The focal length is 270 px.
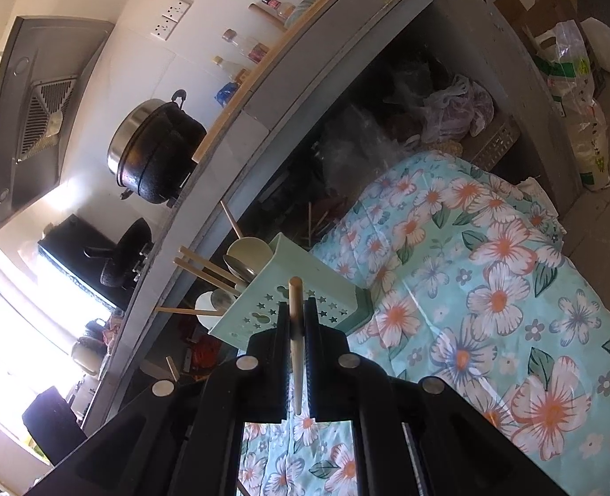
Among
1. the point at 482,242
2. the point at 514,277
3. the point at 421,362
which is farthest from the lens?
the point at 482,242

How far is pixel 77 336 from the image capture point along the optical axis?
3.798 feet

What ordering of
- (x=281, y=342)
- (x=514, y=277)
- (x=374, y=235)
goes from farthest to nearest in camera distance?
(x=374, y=235)
(x=514, y=277)
(x=281, y=342)

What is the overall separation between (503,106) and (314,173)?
2.131 feet

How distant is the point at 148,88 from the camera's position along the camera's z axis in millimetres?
789

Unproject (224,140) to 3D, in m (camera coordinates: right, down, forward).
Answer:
(-0.123, -0.167, 0.388)

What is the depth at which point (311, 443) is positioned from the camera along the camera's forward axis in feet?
0.838

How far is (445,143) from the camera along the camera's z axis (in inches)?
20.66

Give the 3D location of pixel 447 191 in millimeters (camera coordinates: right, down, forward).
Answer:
(191, -74, 324)

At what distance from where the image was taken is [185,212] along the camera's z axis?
0.455 m

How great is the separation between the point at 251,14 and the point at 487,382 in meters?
1.069

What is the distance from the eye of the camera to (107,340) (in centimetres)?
81.0

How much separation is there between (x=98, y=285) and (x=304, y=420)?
113.4cm

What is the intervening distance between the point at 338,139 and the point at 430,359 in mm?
518

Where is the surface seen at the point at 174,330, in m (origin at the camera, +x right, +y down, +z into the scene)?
(-0.552, 0.355, 1.030)

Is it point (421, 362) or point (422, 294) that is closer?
point (421, 362)

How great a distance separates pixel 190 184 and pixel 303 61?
272 millimetres

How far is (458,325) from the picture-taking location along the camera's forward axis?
213mm

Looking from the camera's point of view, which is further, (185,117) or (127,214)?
(127,214)

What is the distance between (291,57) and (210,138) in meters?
0.187

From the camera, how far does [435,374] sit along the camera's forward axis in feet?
0.657

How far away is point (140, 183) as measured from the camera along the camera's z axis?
0.605 m

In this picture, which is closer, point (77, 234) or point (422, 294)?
point (422, 294)
